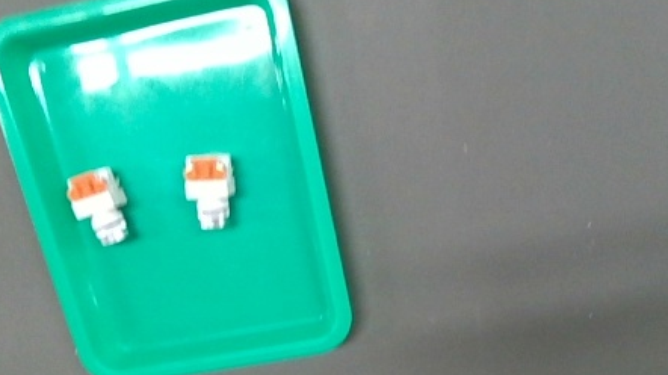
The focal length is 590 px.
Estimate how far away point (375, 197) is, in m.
0.525
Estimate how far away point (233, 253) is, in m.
0.544
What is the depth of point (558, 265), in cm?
53.4
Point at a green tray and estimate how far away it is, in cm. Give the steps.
Position in the image: (312, 210)
Endpoints: (30, 215), (319, 150)
Span in the image = √((319 − 30)² + (215 − 150)²) = 296 px
Physical span ≈ 26.2 cm
Distance from the camera = focal length × physical span / span in the image = 590 × 26.2 / 296 = 52.2 cm
